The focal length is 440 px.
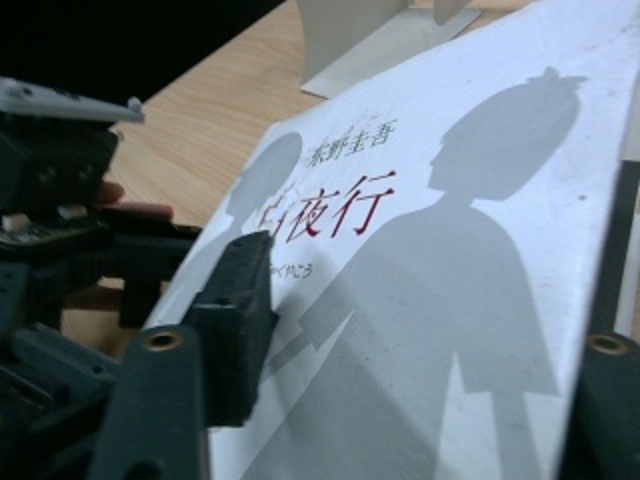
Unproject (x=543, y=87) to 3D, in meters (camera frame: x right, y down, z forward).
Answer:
(0.047, -0.032, 0.091)

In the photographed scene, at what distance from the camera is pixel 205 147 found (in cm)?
37.1

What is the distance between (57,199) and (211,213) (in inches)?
4.85

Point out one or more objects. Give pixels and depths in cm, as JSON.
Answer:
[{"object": "book", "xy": [455, 301], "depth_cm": 7.5}]

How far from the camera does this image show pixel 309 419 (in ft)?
0.27

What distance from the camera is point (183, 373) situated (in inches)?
2.42

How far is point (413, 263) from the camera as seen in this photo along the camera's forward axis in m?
0.09

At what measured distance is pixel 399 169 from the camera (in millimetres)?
112

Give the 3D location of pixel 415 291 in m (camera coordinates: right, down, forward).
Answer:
(0.018, 0.010, 0.082)

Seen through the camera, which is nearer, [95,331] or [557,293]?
[557,293]

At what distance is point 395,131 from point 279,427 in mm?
91

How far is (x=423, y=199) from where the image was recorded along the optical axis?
0.09 metres

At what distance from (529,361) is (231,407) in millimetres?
50

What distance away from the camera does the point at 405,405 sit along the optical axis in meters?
0.07

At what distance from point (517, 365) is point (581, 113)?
0.05m

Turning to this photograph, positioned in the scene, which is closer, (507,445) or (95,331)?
(507,445)

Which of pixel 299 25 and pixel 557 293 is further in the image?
pixel 299 25

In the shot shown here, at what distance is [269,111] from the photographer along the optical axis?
0.37 m
